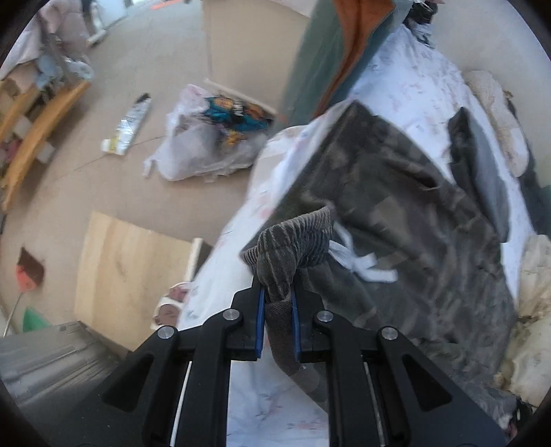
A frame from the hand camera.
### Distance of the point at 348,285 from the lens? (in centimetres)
17.0 cm.

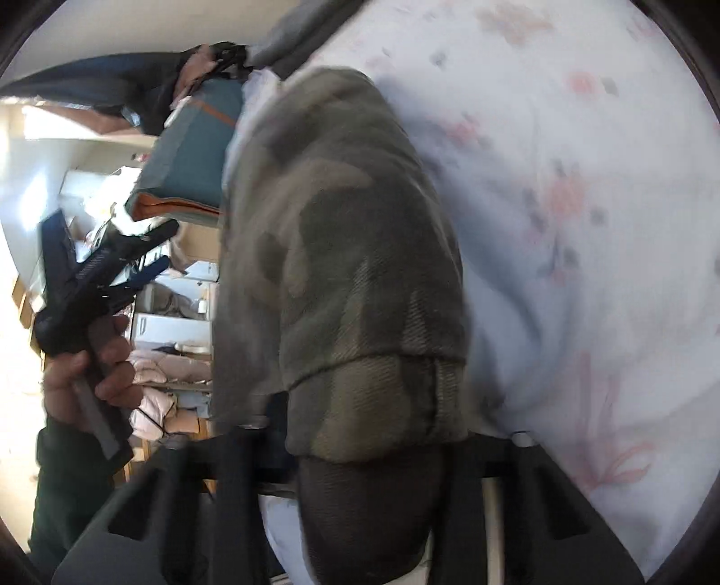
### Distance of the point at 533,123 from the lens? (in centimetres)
9.0 cm.

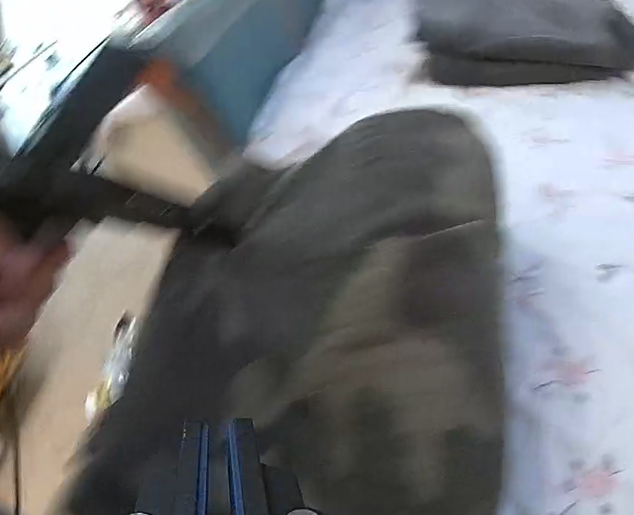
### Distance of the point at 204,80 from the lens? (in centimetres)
53.5 cm.

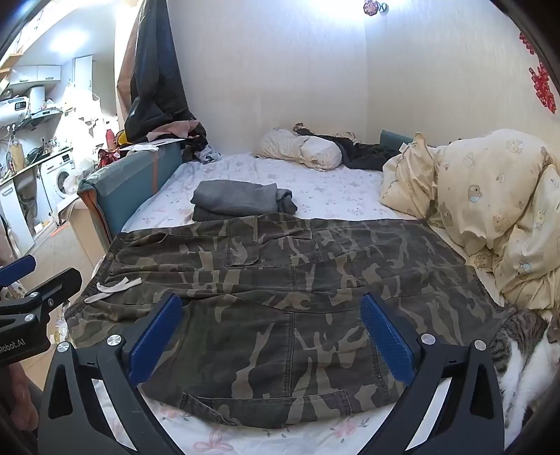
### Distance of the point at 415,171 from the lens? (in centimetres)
59.5 cm.

